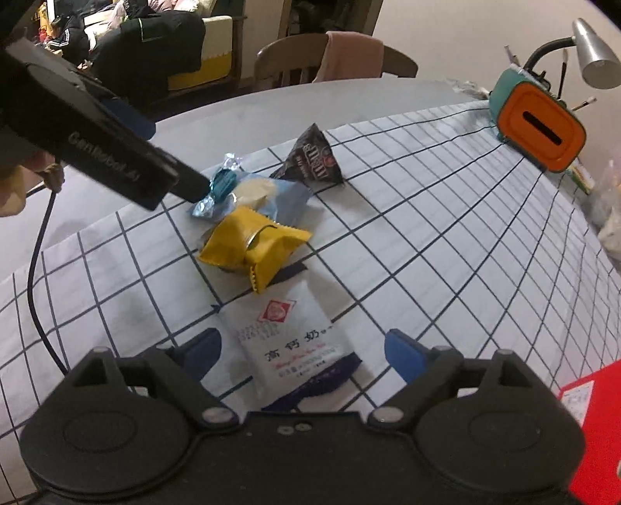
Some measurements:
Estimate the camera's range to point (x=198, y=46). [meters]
About 1.187 m
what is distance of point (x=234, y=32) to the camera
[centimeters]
About 130.8 cm
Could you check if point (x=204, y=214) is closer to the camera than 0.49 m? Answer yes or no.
Yes
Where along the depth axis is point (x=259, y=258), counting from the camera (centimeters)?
About 16.4 cm
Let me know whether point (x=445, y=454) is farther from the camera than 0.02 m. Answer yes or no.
Yes
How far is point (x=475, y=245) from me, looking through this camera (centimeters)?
About 25.1 cm
